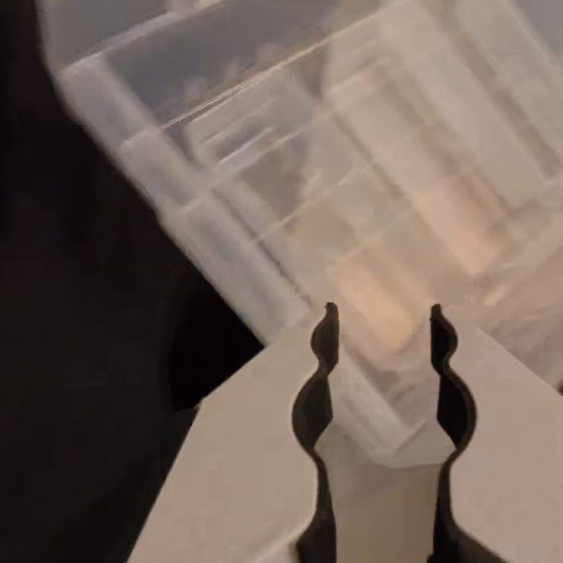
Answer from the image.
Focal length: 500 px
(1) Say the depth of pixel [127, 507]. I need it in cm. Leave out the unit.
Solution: 7.6
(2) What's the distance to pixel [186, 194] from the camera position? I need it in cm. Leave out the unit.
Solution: 21.5
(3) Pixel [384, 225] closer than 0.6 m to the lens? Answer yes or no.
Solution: Yes.
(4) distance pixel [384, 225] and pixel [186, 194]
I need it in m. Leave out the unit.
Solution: 0.114
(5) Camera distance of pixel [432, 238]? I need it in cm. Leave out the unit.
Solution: 28.3
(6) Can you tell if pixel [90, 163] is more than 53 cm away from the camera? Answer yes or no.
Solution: No.
